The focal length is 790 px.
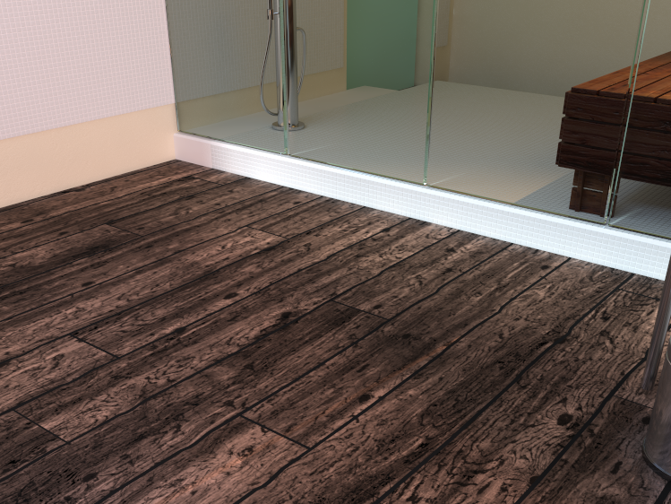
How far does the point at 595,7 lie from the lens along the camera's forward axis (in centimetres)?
236

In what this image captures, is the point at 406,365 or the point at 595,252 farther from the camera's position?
the point at 595,252

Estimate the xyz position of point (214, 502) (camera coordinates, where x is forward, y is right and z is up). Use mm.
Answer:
(1539, -236, -489)

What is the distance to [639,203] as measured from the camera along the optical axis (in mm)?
2466

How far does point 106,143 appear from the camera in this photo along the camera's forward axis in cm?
342

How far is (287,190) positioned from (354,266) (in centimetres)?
84

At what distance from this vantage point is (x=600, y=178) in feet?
8.26

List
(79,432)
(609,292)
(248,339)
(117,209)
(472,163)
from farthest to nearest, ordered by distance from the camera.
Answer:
(117,209) > (472,163) > (609,292) > (248,339) > (79,432)

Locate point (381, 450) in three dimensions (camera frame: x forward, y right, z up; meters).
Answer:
(1.69, 0.10, -0.42)

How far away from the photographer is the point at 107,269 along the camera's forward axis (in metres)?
2.56

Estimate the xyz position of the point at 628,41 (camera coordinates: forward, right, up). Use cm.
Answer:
(233, 86, 61)

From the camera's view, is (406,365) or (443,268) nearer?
(406,365)

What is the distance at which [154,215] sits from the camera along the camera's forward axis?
303cm

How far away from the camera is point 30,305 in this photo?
2318mm

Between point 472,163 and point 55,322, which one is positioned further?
point 472,163

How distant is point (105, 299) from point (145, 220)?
0.68 metres

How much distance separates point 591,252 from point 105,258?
5.26 ft

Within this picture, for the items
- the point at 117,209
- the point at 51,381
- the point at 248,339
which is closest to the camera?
the point at 51,381

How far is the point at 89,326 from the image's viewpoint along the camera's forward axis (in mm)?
2197

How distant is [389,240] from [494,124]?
0.53 meters

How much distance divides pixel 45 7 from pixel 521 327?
215 cm

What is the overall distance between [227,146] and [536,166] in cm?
145

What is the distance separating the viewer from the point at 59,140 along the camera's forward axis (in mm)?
3238
